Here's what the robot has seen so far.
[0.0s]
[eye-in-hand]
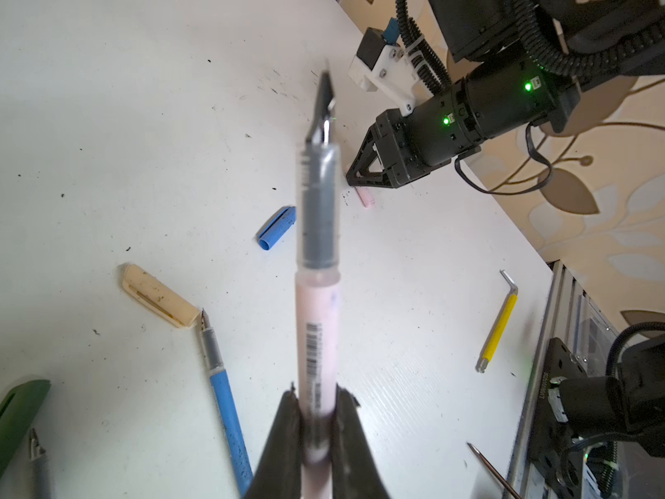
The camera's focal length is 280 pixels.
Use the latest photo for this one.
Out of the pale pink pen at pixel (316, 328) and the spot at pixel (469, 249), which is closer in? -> pale pink pen at pixel (316, 328)
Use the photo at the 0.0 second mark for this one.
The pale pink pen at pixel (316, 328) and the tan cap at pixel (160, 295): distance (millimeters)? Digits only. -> 170
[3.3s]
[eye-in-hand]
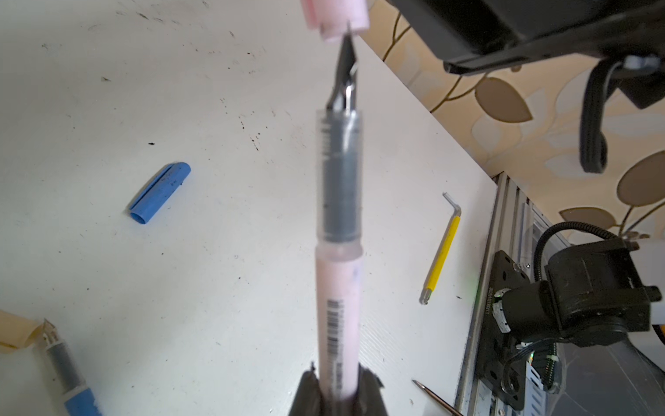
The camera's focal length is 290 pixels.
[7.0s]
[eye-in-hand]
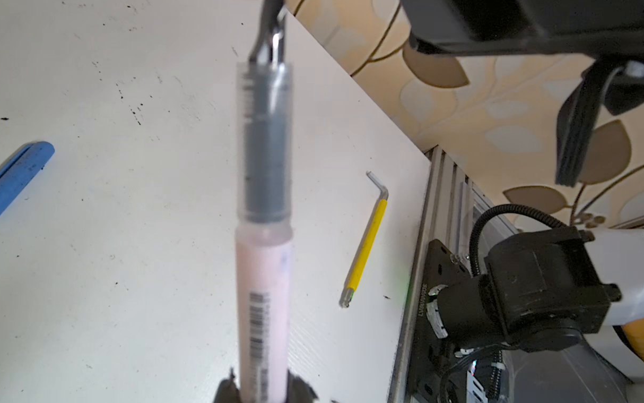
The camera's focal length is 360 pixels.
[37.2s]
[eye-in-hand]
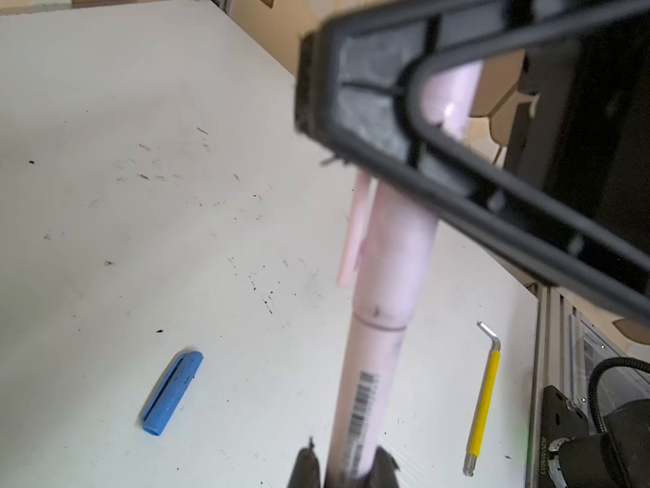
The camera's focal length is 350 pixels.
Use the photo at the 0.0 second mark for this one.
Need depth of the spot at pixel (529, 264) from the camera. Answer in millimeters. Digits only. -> 515
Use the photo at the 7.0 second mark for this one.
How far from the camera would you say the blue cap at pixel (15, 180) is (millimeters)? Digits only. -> 193
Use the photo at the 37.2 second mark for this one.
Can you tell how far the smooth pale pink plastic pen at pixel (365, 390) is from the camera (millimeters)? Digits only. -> 69
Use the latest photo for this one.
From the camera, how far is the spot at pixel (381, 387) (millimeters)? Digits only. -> 70
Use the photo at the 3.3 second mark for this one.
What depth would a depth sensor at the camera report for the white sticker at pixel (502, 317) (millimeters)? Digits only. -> 358
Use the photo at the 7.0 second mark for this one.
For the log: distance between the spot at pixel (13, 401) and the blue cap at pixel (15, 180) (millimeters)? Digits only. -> 118
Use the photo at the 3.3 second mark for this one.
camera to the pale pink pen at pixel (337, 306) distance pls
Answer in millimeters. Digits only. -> 69
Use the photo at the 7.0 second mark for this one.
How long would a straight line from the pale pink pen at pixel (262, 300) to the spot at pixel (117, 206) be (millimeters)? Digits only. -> 220
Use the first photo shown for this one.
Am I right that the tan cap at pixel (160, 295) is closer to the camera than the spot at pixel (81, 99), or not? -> yes
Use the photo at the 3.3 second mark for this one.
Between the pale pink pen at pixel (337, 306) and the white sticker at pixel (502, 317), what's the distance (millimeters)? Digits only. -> 374
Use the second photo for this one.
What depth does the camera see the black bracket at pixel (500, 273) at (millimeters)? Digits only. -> 414
